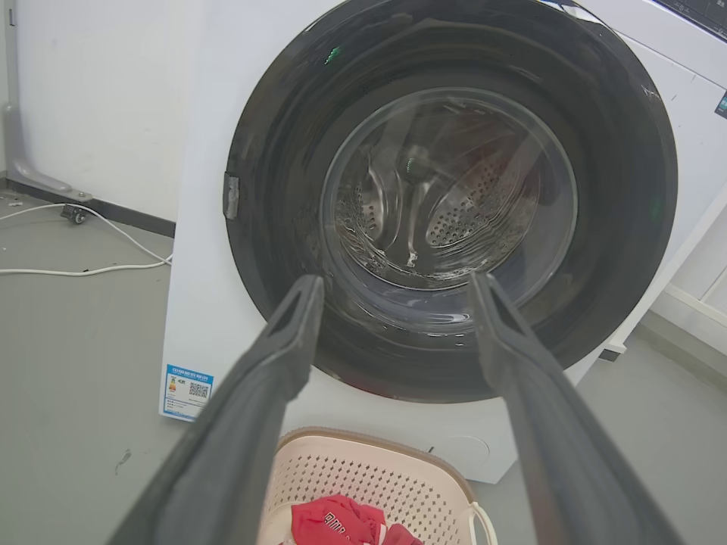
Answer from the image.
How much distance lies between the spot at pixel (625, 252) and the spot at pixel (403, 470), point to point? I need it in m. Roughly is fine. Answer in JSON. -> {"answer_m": 0.45}
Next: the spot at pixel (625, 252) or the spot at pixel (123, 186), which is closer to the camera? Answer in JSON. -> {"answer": "spot at pixel (625, 252)"}
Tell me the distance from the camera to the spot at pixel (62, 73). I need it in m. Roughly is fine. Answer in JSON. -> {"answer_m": 0.95}
